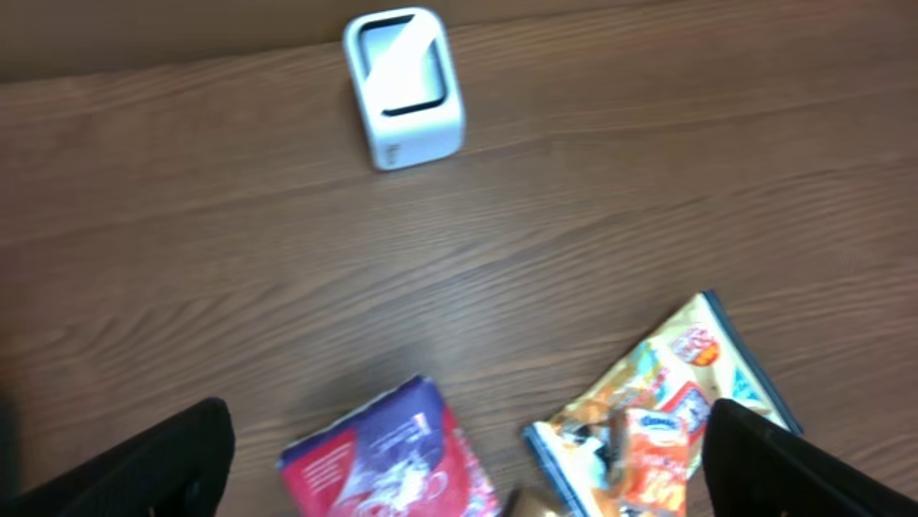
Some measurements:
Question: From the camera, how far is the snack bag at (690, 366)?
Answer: 16.0 in

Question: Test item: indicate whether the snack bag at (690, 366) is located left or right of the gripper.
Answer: Right

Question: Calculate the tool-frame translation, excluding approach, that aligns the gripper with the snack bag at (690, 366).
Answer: Right: 7.9 in / down: 7.5 in

